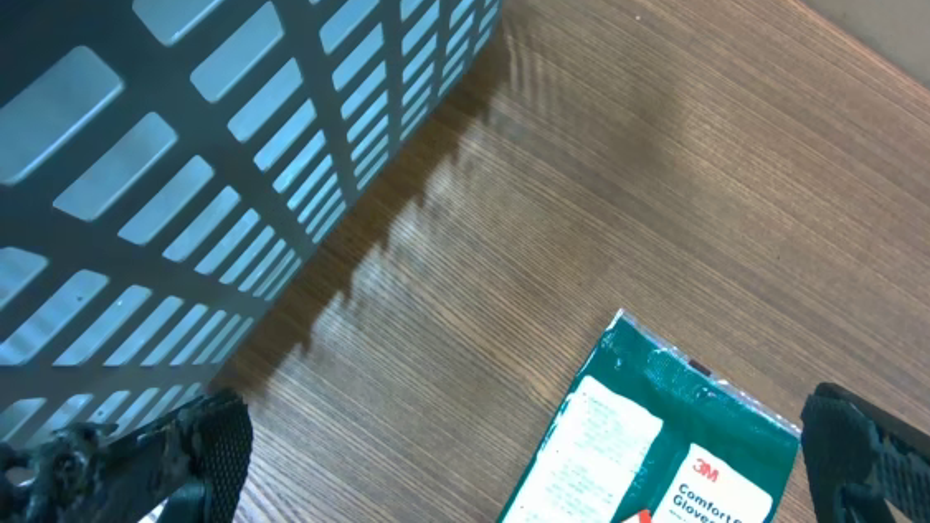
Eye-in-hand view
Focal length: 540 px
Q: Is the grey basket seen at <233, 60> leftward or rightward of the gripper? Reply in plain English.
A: Left, that's it.
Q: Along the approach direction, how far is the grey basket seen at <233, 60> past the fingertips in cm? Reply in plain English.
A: Still 6.1 cm.
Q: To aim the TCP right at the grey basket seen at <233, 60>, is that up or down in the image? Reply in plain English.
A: Up.
